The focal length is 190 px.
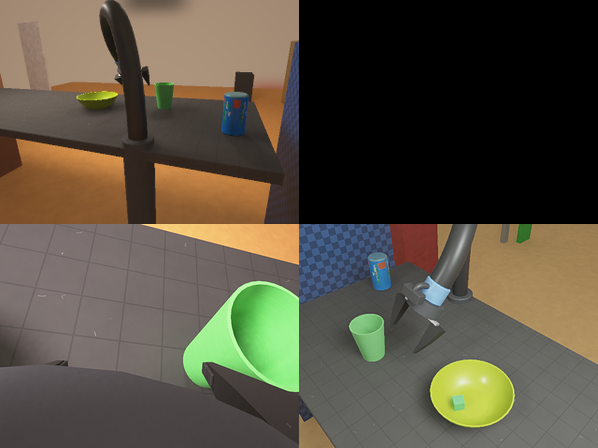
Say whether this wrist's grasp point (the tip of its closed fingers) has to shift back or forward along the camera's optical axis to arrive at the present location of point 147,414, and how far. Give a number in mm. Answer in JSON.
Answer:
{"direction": "back", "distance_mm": 108}

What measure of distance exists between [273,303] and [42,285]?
0.24 metres

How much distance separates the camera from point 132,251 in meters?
0.27

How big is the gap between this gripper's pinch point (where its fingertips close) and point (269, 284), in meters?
0.13

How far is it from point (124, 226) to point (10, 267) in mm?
161

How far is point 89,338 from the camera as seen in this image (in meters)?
0.21

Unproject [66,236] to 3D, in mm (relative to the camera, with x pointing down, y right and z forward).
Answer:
(-130, -109, 255)

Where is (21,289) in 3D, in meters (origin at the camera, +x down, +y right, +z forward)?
(-0.051, -0.143, 0.216)

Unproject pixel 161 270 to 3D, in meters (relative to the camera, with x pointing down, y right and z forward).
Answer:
(-0.093, 0.017, 0.274)

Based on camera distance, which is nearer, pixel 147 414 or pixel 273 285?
pixel 147 414

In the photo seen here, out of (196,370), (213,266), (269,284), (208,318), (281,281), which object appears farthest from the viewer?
(281,281)

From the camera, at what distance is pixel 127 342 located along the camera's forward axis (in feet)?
0.73

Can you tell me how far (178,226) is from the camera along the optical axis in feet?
4.38

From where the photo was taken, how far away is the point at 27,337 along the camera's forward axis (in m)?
0.20

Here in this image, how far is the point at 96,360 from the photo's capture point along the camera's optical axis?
20.8cm

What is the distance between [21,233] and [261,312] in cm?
29.1

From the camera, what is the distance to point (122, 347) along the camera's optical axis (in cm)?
22.0

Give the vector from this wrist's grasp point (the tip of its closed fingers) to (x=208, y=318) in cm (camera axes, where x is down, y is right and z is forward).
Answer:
(-4.3, 9.0, 14.3)

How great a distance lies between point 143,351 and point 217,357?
0.10 m

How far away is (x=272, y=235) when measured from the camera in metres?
1.56

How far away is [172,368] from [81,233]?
0.22 metres

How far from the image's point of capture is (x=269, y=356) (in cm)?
19.0

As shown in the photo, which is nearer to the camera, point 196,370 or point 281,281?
point 196,370

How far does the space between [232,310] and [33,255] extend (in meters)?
0.24

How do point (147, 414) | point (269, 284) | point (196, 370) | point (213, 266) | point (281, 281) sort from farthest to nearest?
point (281, 281) → point (213, 266) → point (196, 370) → point (269, 284) → point (147, 414)

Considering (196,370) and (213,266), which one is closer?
(196,370)
